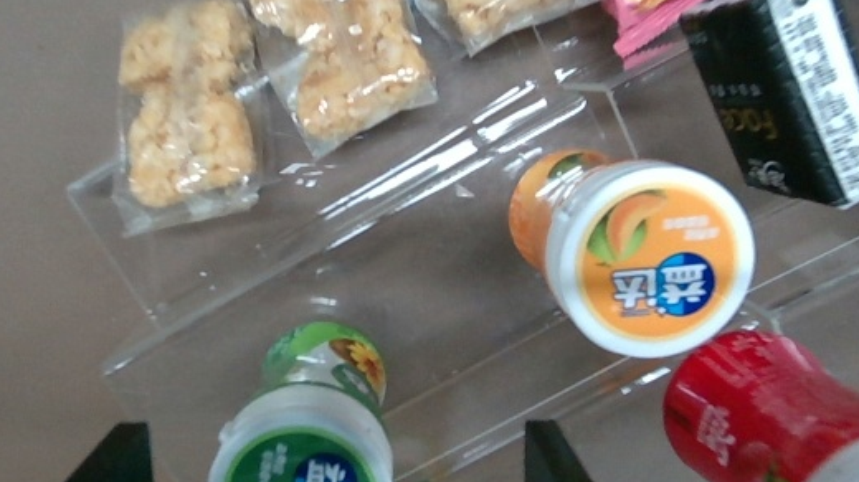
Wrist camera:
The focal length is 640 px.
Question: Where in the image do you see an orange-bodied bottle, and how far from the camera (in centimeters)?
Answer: column 636, row 243, 17.4 cm

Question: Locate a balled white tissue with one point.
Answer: No balled white tissue in view, so I can't say.

